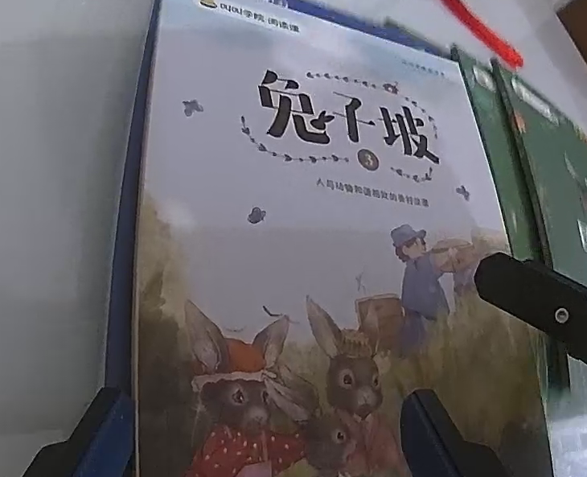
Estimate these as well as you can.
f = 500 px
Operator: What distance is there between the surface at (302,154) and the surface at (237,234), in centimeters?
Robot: 4.5
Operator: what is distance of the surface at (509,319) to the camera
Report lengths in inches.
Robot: 7.8
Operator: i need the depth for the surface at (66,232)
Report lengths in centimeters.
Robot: 13.6
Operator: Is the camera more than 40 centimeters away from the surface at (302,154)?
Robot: No.
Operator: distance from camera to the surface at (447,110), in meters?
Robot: 0.242
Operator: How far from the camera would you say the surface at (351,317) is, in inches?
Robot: 6.3
